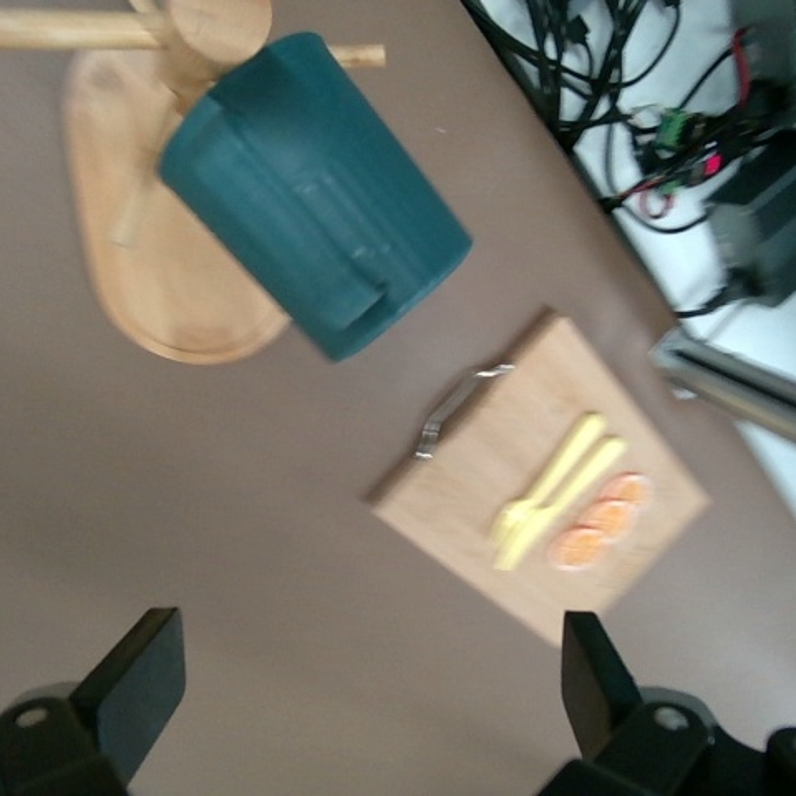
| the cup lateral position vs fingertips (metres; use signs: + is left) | +0.022 |
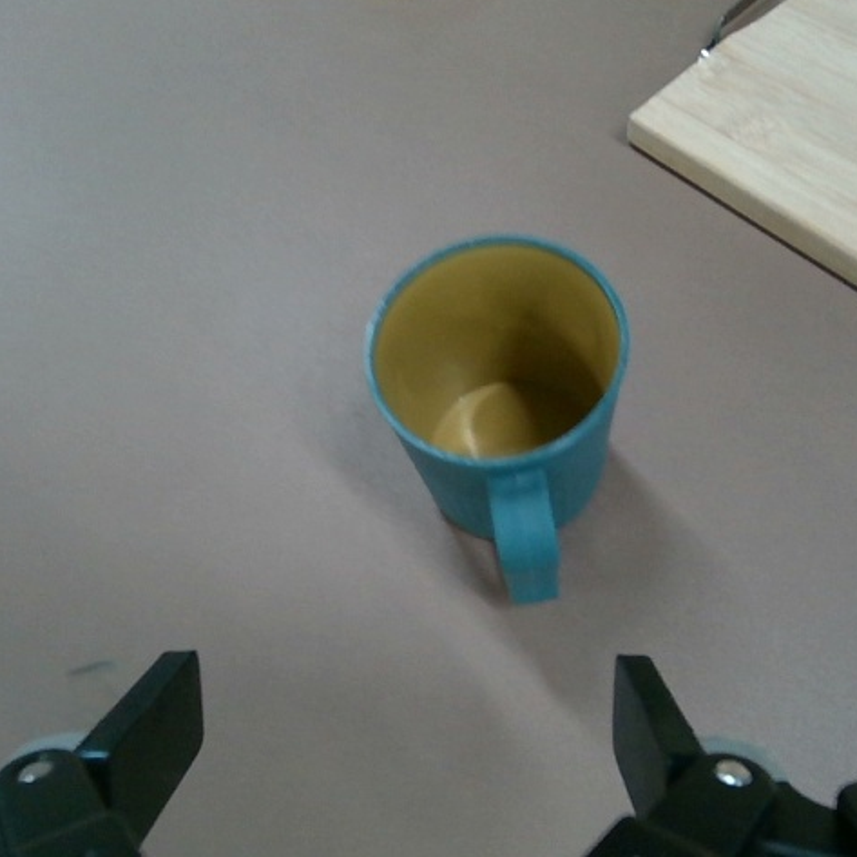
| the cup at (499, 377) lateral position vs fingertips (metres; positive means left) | -0.031 |
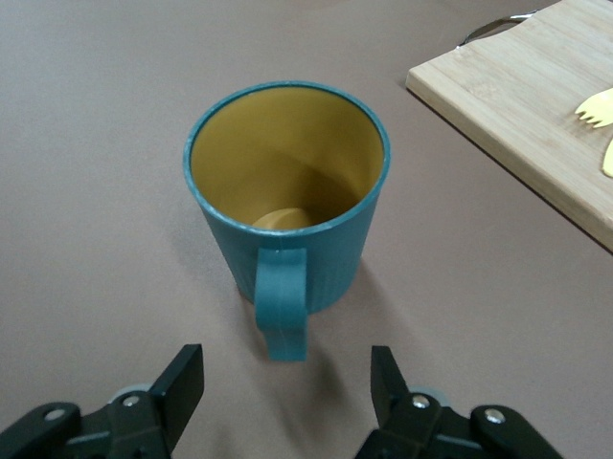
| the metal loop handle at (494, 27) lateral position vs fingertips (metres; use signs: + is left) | -0.194 |
